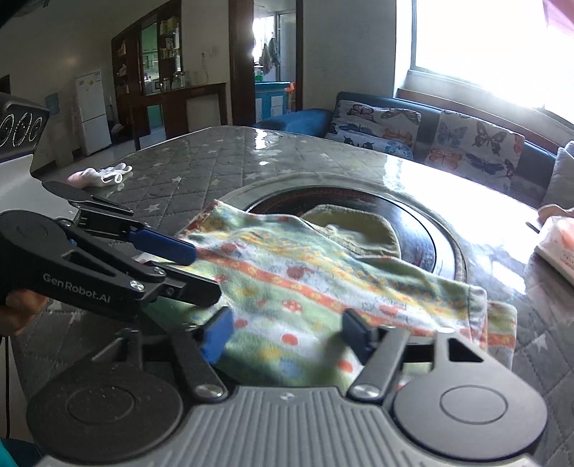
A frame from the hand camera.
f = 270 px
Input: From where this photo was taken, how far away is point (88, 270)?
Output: It's about 9.5 cm away.
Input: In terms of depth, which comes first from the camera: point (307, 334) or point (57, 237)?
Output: Point (57, 237) is the nearer one.
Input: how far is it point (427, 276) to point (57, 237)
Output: Estimated: 26.3 cm.
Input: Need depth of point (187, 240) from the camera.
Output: Somewhere near 24.7 cm.
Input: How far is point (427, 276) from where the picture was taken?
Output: Depth: 20.7 cm.
